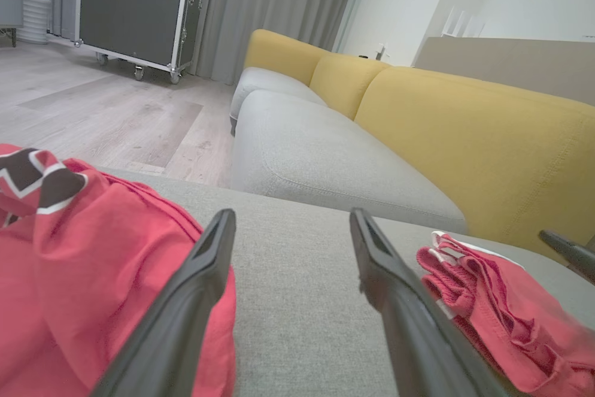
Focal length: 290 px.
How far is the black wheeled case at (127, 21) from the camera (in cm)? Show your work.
Physical size ≈ 74.0 cm
Opposite edges: (79, 19), (186, 24)
Size in pixels = √((186 - 79)² + (24 - 19)²) = 107 px
Distance = focal length · physical size / size in pixels = 290 · 74.0 / 107 = 200.6 cm
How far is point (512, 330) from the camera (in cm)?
22.6
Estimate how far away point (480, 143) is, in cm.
81.0
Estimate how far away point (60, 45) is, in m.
2.535
